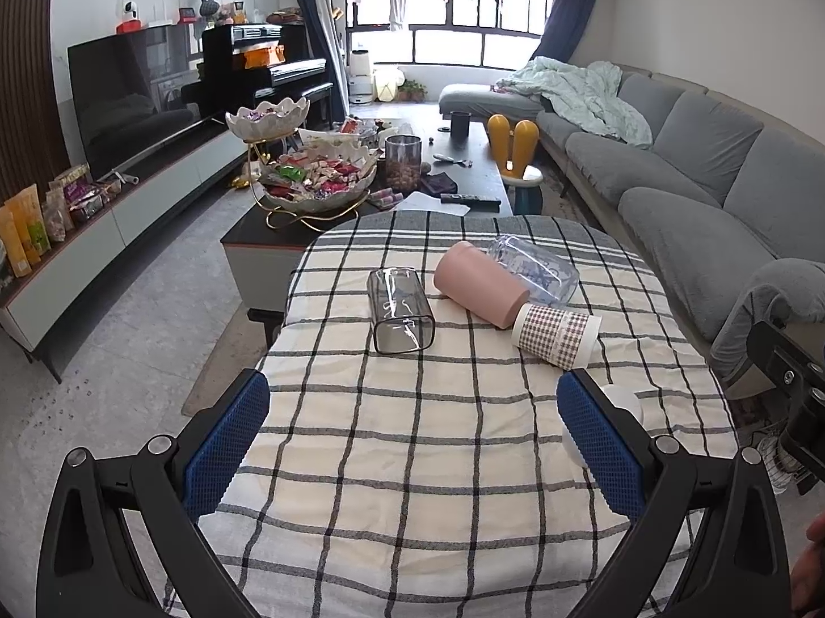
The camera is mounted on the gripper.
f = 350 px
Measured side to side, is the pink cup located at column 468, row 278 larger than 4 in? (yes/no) no
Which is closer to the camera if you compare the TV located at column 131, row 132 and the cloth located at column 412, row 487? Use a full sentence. In the comparison between the TV located at column 131, row 132 and the cloth located at column 412, row 487, the closer to the camera is the cloth.
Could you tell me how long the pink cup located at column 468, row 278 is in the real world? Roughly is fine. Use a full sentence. End to end, the pink cup located at column 468, row 278 spans about 4 in.
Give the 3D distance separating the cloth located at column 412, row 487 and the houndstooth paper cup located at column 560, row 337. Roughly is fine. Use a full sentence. The cloth located at column 412, row 487 and the houndstooth paper cup located at column 560, row 337 sit about 8 in from each other.
